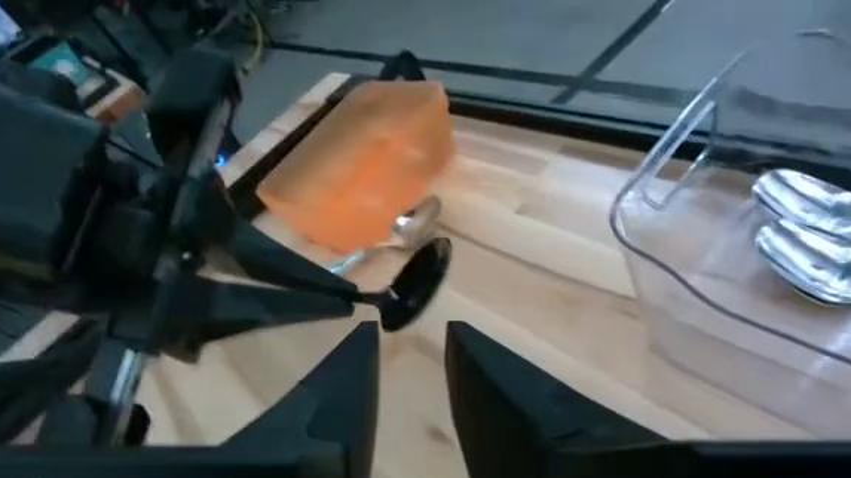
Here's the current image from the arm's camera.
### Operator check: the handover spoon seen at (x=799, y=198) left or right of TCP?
right

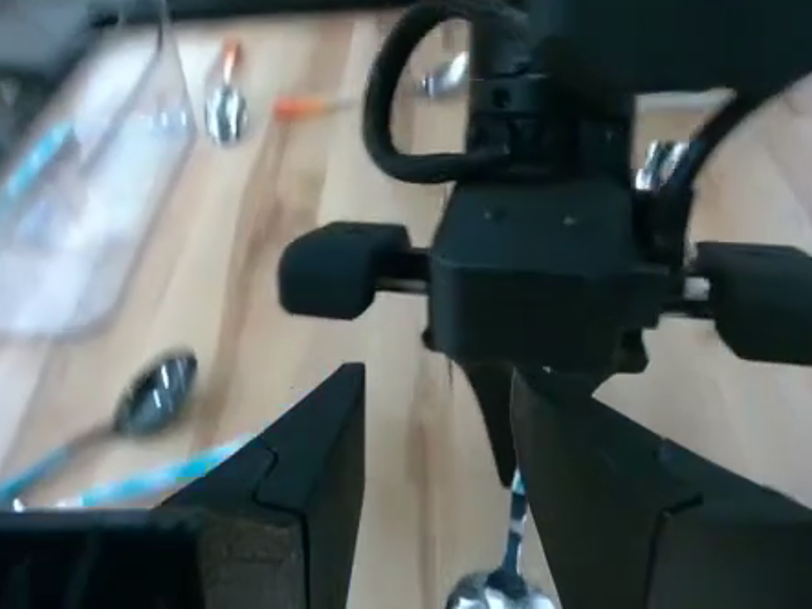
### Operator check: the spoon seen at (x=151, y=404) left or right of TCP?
left

